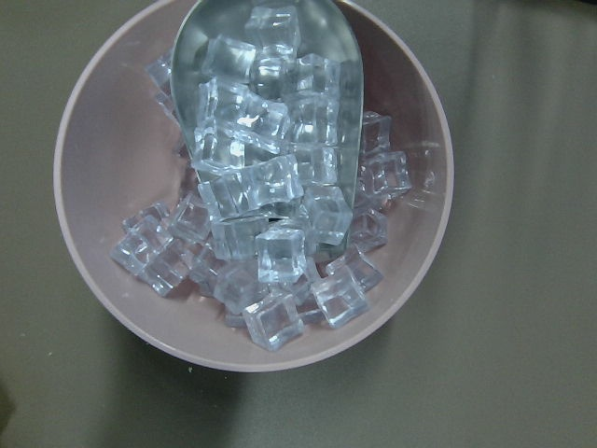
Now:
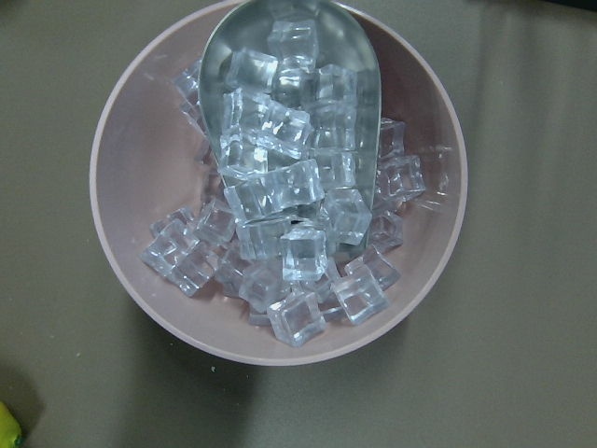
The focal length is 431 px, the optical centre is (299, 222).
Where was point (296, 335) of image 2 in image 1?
[272, 339]
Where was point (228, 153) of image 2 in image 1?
[202, 147]
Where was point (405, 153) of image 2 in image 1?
[391, 149]
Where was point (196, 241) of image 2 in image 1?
[169, 238]
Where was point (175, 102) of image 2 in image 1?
[150, 91]
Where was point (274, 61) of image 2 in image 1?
[252, 49]
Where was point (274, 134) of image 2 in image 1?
[250, 128]
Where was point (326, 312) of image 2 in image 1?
[306, 314]
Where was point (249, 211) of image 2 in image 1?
[224, 208]
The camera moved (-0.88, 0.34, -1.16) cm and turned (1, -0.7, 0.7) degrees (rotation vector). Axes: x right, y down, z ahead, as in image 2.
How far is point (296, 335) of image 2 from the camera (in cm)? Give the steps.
Match in image 1: (272, 339)
Lens distortion: small
Corrected for the turn = (272, 339) rotated by (-1, 0.7, -0.7) degrees = (279, 347)
Parallax in x = 279 − 296 = -17 px
Pixels from centre = 279 − 299 = -20 px
Depth = (focal length × move right − pixels from centre × move ahead) ÷ parallax = (431 × (-0.88) − (-20) × (-1.16)) ÷ (-17) = (-379.28 − 23.2) ÷ (-17) = -402.48 ÷ (-17) = 23.7 cm
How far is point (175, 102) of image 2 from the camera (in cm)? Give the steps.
Match in image 1: (150, 91)
Lens distortion: small
Corrected for the turn = (150, 91) rotated by (-1, 0.7, -0.7) degrees = (155, 101)
Parallax in x = 155 − 175 = -20 px
Pixels from centre = 155 − 299 = -144 px
Depth = (focal length × move right − pixels from centre × move ahead) ÷ parallax = (431 × (-0.88) − (-144) × (-1.16)) ÷ (-20) = (-379.28 − 167.04) ÷ (-20) = -546.32 ÷ (-20) = 27.3 cm
